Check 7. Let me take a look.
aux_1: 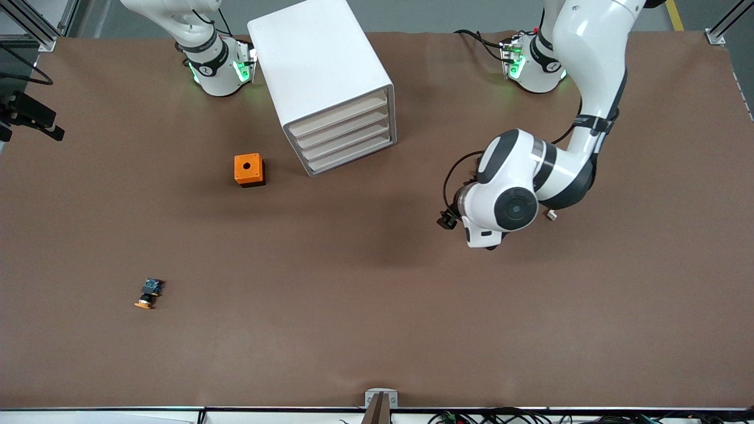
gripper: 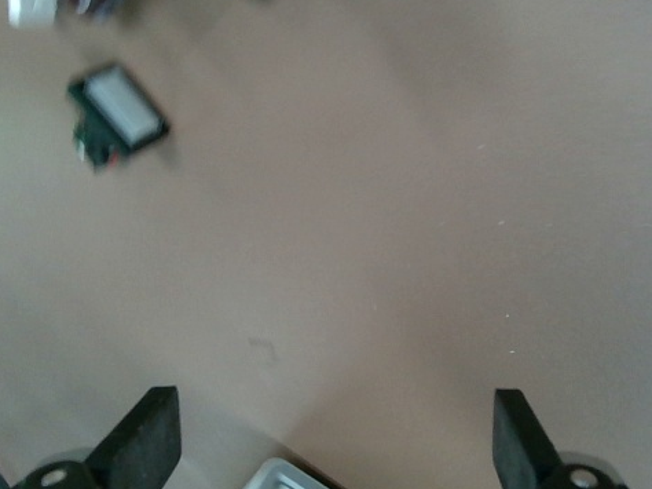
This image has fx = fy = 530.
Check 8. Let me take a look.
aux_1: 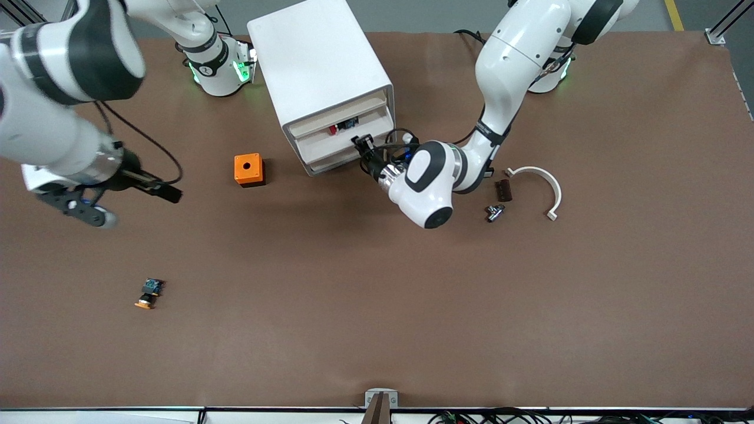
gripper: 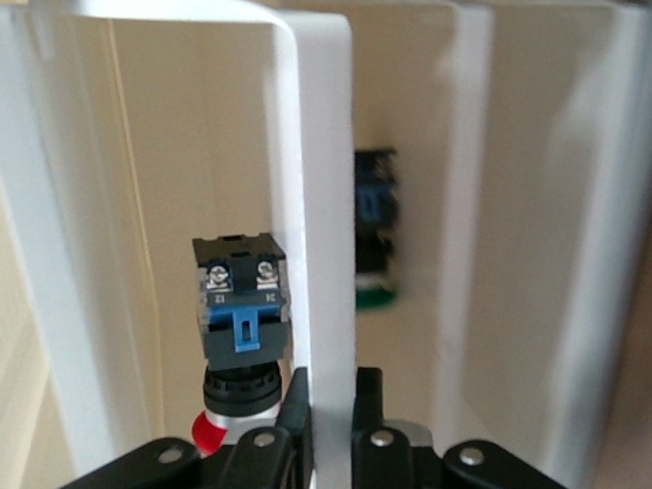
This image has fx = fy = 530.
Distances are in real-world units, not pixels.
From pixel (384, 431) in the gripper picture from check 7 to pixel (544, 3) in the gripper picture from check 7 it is 296 millimetres.
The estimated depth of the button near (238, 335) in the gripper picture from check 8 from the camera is 181 millimetres.
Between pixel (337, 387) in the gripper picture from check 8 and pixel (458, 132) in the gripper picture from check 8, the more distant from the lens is pixel (458, 132) in the gripper picture from check 8.
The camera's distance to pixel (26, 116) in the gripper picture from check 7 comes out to 363 millimetres.
